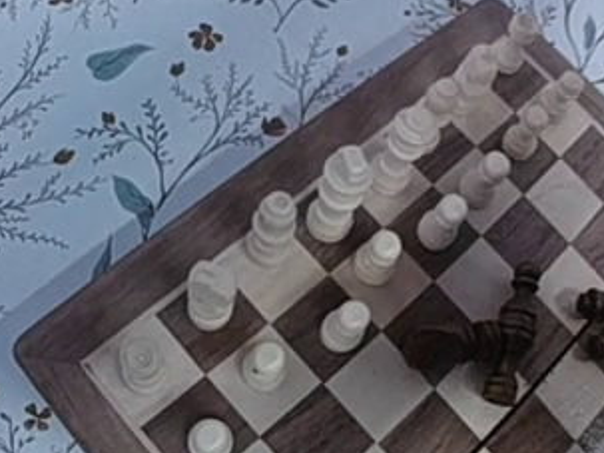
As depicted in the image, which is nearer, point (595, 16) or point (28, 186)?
point (28, 186)

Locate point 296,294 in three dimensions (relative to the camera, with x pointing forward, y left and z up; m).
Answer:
(0.258, 0.002, -0.026)

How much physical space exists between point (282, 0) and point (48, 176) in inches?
5.94

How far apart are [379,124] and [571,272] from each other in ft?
0.343

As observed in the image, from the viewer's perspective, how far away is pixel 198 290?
0.220 m

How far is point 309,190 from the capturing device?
0.275m

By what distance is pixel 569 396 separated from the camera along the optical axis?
0.257 meters

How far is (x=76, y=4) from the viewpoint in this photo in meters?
0.325

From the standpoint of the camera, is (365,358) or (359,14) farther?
(359,14)

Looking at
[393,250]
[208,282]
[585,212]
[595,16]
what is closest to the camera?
[208,282]

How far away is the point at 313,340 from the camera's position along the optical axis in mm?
251

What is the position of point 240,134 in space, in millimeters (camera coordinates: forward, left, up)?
(308, 28, 42)

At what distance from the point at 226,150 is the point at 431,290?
0.363ft

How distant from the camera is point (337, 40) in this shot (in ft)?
1.108

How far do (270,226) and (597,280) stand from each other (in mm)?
149

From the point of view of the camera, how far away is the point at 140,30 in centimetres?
32.4

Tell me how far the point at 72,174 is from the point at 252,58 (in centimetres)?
10.4

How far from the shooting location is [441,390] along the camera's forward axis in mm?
250

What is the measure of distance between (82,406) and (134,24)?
192 mm

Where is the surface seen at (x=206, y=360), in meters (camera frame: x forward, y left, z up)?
(0.243, 0.035, -0.049)

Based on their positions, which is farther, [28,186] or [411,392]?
[28,186]

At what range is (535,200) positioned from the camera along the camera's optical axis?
289 millimetres

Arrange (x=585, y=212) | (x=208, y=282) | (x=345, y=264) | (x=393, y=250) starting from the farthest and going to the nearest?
1. (x=585, y=212)
2. (x=345, y=264)
3. (x=393, y=250)
4. (x=208, y=282)
